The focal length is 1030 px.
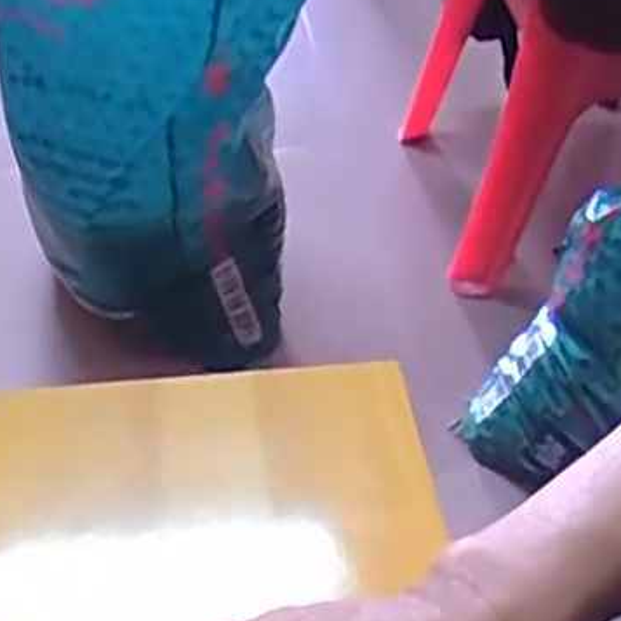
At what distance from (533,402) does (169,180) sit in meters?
0.418

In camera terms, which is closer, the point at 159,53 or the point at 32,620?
the point at 32,620

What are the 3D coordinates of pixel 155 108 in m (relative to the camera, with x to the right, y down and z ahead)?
(-0.140, -0.180, 0.922)

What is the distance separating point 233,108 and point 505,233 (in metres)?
0.386

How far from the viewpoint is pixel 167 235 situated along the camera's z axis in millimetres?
1037

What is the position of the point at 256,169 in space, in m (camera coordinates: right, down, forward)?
(-0.060, -0.150, 1.112)

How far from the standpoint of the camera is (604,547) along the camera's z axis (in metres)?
0.384

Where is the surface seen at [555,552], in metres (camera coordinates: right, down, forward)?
(0.089, 0.089, 0.382)

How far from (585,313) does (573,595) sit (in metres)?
0.624

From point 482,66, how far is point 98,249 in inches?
28.42

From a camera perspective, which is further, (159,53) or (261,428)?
(159,53)

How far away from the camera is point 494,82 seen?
1.523 metres

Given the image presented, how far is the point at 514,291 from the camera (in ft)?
4.880

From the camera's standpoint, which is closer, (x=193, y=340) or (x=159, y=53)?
(x=159, y=53)

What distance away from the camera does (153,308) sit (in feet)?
3.555

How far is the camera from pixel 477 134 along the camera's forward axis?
154.7 cm

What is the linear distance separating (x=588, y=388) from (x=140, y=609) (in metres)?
0.540

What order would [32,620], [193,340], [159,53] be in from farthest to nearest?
[193,340], [159,53], [32,620]

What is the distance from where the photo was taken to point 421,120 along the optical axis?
145.8 centimetres

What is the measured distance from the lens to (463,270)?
128.0 cm

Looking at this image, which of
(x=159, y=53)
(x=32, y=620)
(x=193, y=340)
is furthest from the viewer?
(x=193, y=340)

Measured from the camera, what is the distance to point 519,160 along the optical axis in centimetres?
117.7

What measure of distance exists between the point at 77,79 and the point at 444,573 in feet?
2.170
